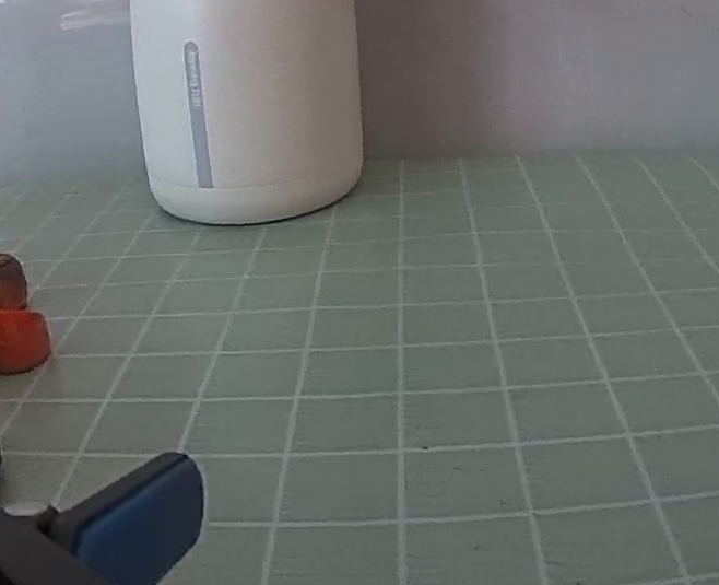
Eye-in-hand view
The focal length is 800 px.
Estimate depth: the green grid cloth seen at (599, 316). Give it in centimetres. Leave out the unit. 32.2
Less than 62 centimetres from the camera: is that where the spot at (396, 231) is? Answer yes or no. yes
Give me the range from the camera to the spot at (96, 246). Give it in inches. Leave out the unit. 16.8
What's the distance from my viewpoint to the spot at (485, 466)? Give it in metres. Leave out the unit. 0.244
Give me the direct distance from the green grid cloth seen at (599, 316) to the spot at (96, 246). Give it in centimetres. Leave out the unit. 26.5
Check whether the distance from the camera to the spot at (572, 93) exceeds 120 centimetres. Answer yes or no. no
